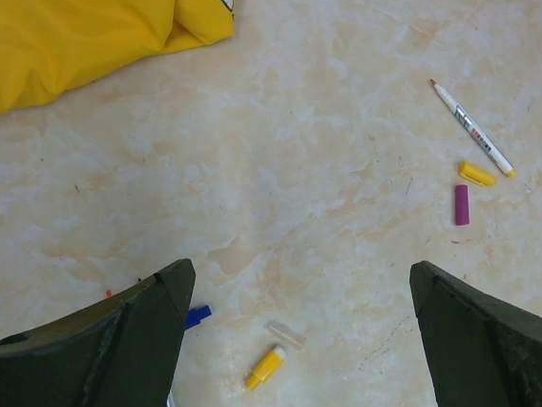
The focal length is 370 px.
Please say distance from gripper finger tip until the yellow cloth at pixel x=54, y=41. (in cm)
26.2
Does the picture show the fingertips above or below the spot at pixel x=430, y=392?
above
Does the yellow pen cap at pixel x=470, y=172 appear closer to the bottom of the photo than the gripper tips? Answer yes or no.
no
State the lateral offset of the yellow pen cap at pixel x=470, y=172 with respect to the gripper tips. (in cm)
right 17.1
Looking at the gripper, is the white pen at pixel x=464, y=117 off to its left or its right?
right
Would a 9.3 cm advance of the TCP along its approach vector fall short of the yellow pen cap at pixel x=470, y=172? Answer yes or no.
yes
